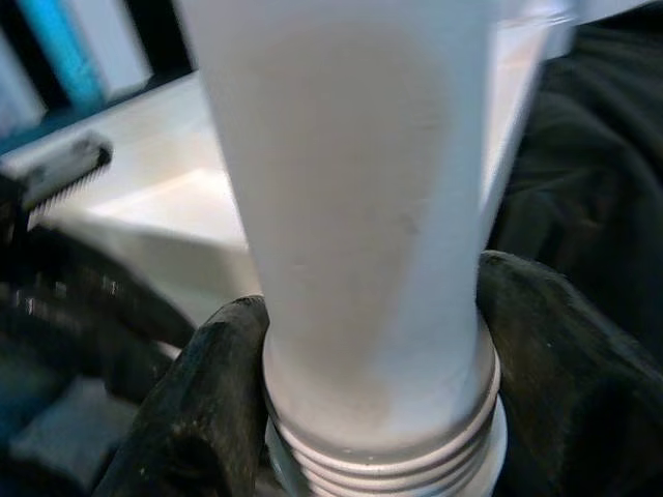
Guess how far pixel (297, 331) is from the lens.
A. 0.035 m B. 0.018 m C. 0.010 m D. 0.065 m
D
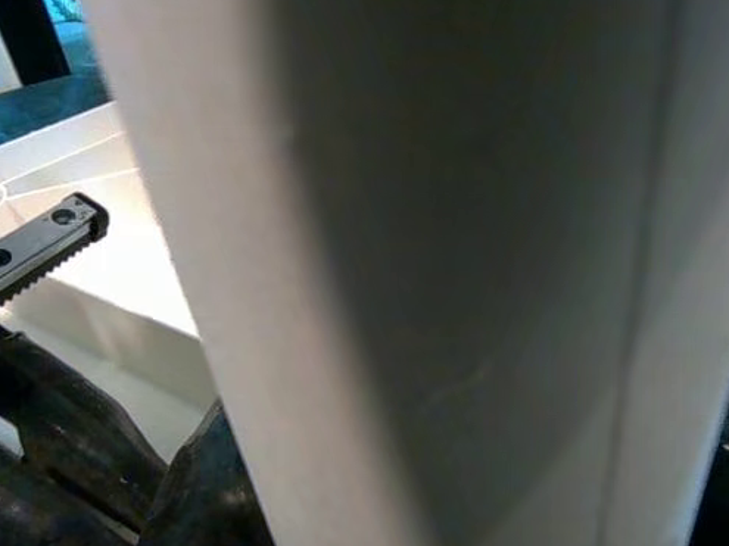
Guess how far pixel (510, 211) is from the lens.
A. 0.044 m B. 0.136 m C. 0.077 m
A
